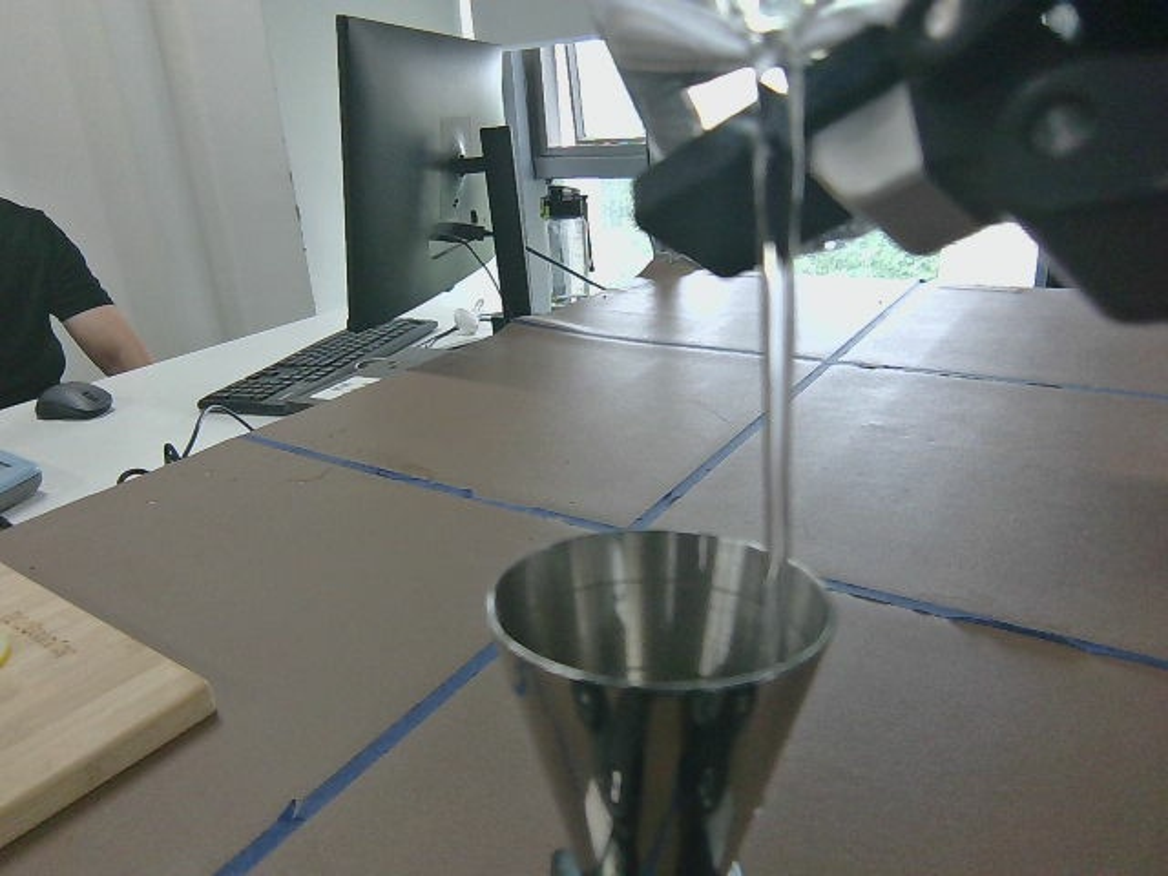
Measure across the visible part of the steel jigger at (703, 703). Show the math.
Actual span ~ 5.3 cm
Edges: (521, 703), (802, 703)
Span in pixels = 802 - 521 = 281 px
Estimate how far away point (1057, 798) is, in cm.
32.3
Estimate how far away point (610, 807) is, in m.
0.16
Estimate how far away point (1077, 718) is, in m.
0.36
